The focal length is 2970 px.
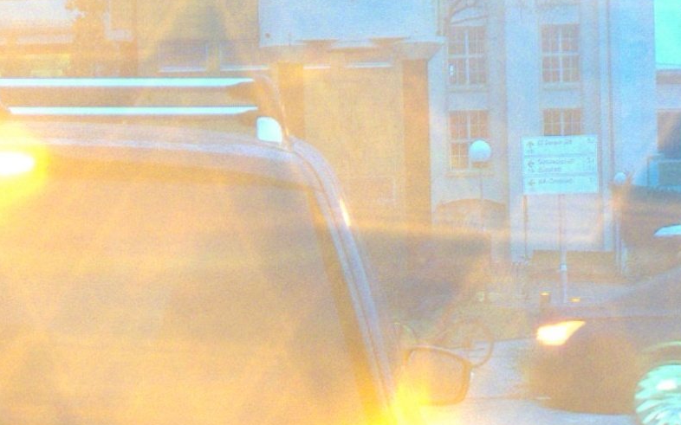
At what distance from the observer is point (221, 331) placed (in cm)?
479

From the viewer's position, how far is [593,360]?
12686 mm

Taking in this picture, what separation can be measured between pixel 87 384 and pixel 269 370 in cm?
29

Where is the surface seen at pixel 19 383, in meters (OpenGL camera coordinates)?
(-0.51, -0.27, -4.75)

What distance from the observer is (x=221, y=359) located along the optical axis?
481 cm

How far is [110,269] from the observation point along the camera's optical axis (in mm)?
4808

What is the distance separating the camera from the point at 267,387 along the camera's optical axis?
4.77 m

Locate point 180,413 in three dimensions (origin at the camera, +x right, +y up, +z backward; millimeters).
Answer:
(-257, -319, -4748)

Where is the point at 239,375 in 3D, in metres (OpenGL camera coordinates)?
(-0.16, -0.26, -4.71)

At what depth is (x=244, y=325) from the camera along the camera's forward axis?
4854 millimetres

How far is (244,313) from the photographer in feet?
15.7

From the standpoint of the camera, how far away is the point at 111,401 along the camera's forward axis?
4.76 meters

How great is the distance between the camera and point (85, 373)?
15.6 feet
